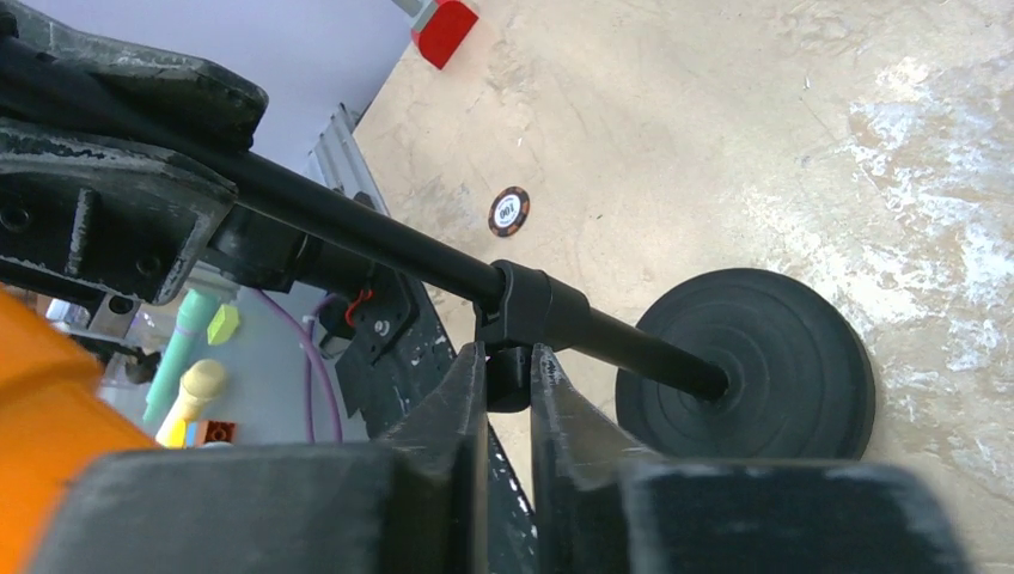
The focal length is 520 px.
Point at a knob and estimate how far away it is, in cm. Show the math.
Position in the image: (509, 385)
Endpoints: (508, 347), (508, 413)
Size in pixels = 413 - 347 = 66 px
True size ≈ 1.8 cm
Distance from the camera = focal length * true size / size in pixels = 520 * 1.8 / 66 = 14.2 cm
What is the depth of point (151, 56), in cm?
9.7
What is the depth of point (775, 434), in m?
0.209
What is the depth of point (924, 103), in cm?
22.3
